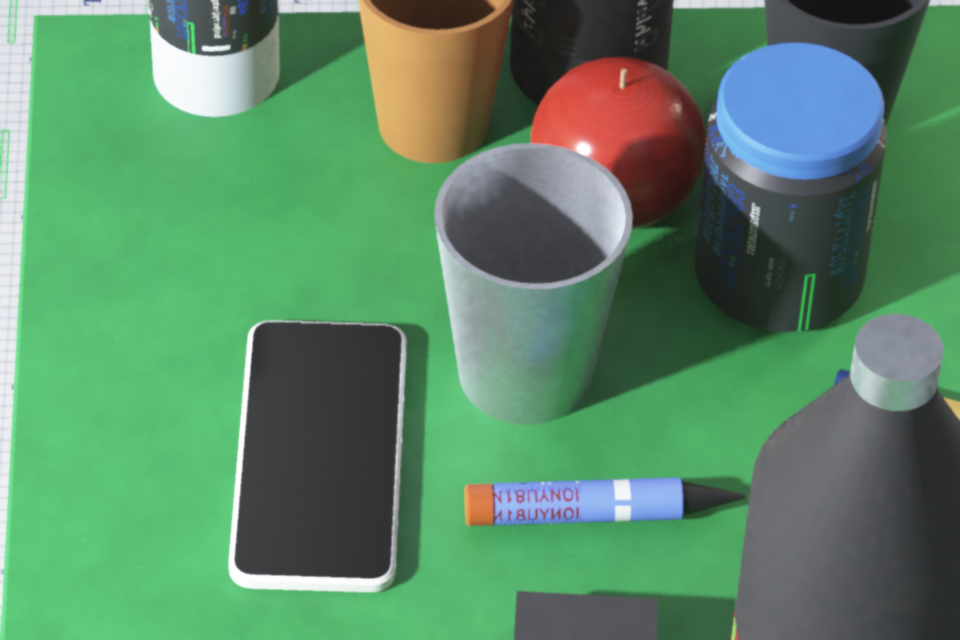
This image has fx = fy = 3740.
Q: Which is further into the scene, the spot at (x=346, y=0) or the jar at (x=790, y=187)?
A: spot at (x=346, y=0)
Q: What distance separates the phone at (x=319, y=457) from the camera (feet)?
A: 5.3
Q: Quick check: how far is the phone at (x=319, y=457) from the cup at (x=533, y=240) (feet)?
A: 0.4
